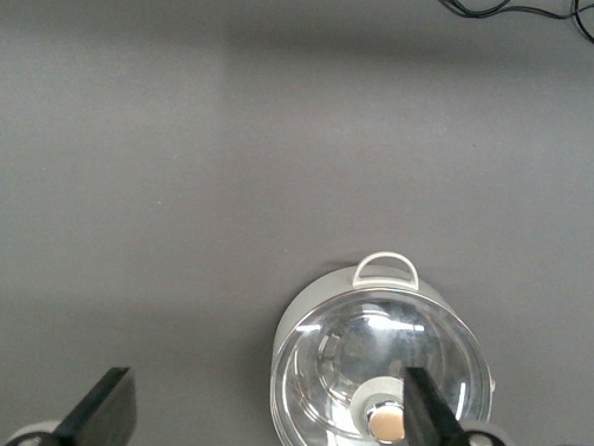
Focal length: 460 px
[request] Depth reading at the surface at 137,23 (metres)?
[reply] ~0.591 meters
[request] What's the z-distance of the surface at 506,309 from the camera (metres)?
[reply] ~0.619 meters
[request] The surface at 143,267 is how far from the camera (metres)?
[reply] ~0.619 meters
[request] Depth estimate for the surface at 258,69, please. (in metres)
[reply] ~0.594 meters
